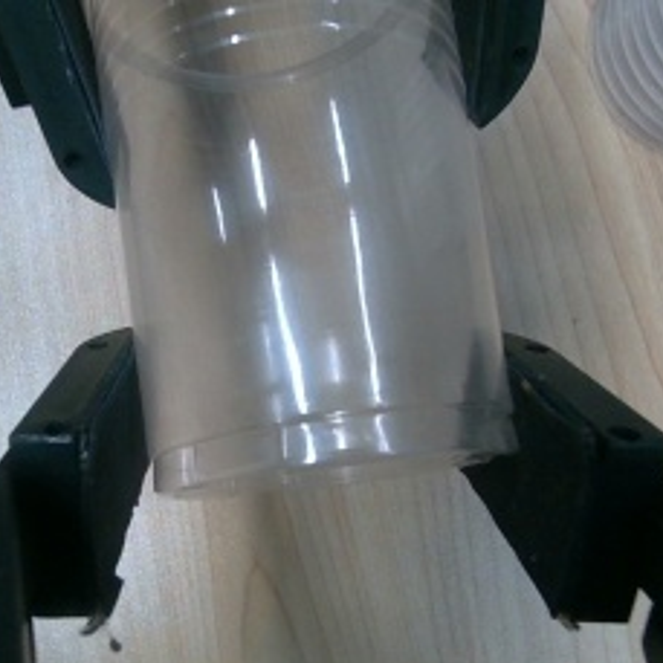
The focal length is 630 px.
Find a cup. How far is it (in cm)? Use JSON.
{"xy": [290, 137], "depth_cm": 8.2}
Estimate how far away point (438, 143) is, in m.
0.09
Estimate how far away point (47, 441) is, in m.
0.07
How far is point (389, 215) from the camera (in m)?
0.08
